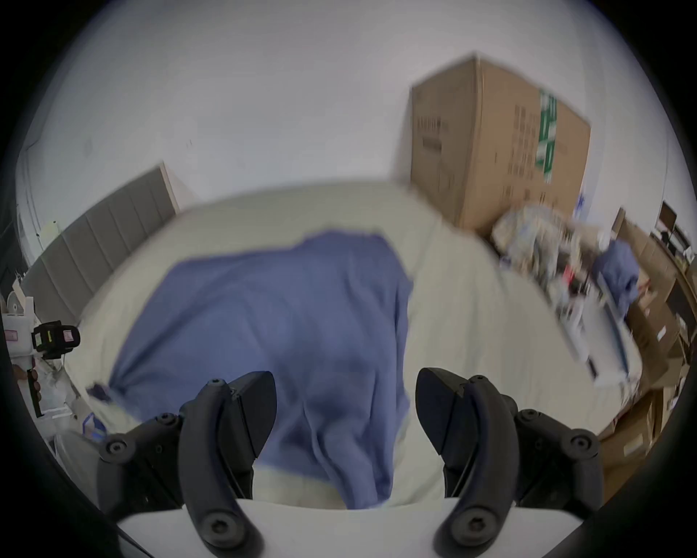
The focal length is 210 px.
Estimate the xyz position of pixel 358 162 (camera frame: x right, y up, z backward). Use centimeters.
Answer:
(4.9, 59.9, -94.9)

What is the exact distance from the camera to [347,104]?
0.758m

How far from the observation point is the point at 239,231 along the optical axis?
65.5cm

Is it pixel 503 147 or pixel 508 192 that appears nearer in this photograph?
pixel 503 147

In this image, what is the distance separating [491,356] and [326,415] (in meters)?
0.258

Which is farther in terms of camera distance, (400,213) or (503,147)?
(400,213)

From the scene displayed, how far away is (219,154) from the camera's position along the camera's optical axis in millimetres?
880

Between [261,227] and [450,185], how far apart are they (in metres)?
0.644

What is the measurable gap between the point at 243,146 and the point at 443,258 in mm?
1116

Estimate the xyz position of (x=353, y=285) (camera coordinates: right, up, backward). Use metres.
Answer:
(0.009, -0.011, -0.380)

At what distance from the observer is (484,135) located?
34.9 centimetres

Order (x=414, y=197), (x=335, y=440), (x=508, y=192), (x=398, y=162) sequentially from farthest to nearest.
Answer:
(x=398, y=162) > (x=414, y=197) > (x=508, y=192) > (x=335, y=440)

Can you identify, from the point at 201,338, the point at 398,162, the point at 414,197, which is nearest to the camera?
the point at 201,338

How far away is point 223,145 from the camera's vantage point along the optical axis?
851 mm

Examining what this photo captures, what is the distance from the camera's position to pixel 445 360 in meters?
0.268

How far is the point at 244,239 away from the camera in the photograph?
0.594 m

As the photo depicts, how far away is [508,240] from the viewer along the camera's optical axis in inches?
16.62

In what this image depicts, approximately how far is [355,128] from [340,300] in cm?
91.5

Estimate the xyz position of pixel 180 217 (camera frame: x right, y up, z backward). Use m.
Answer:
(-1.046, 0.390, -0.971)

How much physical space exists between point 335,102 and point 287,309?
0.987m

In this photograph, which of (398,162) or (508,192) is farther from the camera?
(398,162)

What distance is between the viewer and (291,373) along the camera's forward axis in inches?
10.44

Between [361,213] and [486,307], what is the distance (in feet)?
1.644
